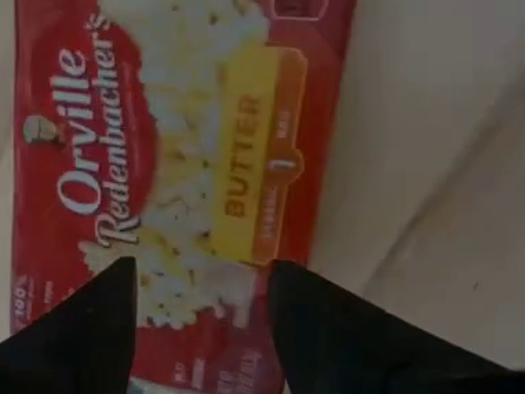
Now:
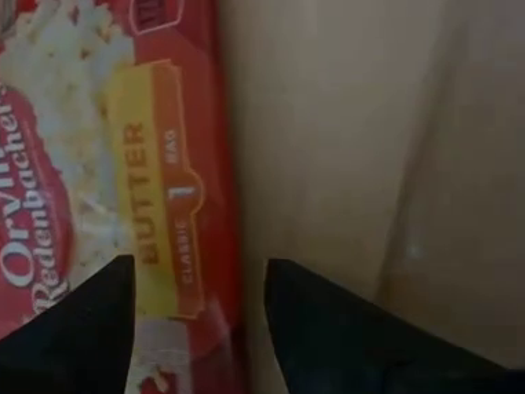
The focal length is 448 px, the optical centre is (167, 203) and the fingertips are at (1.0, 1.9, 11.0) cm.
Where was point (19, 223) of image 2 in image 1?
[90, 155]
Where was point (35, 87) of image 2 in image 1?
[147, 33]
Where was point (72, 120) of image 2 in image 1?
[184, 76]
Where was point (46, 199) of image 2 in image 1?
[131, 140]
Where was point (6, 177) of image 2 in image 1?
[84, 108]
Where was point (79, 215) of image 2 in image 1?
[167, 162]
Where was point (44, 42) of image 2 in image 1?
out of view
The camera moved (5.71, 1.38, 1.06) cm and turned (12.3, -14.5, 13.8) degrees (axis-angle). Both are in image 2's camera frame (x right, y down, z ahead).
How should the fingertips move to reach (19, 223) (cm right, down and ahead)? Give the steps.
In image 1: (90, 155)
Lens distortion: small
With the camera's turn undone = (90, 155) rotated by (-12.3, 14.5, -13.8) degrees = (206, 257)
Disparity in x = 206 − 19 = 187 px
Pixels from centre = 206 − 167 = 39 px
Depth = (focal length × move right − pixels from centre × move ahead) / disparity = (448 × 5.71 − 39 × 1.06) / 187 = (2558.08 − 41.34) / 187 = 2516.74 / 187 = 13.5 cm
Right of the camera = (x − centre x) × depth / focal length = (19 − 167) × 13.5 / 448 = -4.5 cm
Down from the camera = (y − centre y) × depth / focal length = (223 − 203) × 13.5 / 448 = 0.6 cm
From the fingertips = (right, down, depth) − fingertips = (-4.5, 0.6, 13.5) − (1.0, 1.9, 11.0) = (-5.5, -1.3, 2.5) cm
Between the fingers? no
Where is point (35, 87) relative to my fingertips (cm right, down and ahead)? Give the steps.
In image 1: (147, 33)
Lens distortion: small
With the camera's turn undone = (147, 33) rotated by (-12.3, 14.5, -13.8) degrees = (232, 130)
Disparity in x = 232 − 35 = 197 px
Pixels from centre = 232 − 167 = 65 px
Depth = (focal length × move right − pixels from centre × move ahead) / disparity = (448 × 5.71 − 65 × 1.06) / 197 = (2558.08 − 68.9) / 197 = 2489.18 / 197 = 12.6 cm
Right of the camera = (x − centre x) × depth / focal length = (35 − 167) × 12.6 / 448 = -3.7 cm
Down from the camera = (y − centre y) × depth / focal length = (87 − 203) × 12.6 / 448 = -3.3 cm
From the fingertips = (right, down, depth) − fingertips = (-3.7, -3.3, 12.6) − (1.0, 1.9, 11.0) = (-4.7, -5.2, 1.6) cm
Between the fingers? no
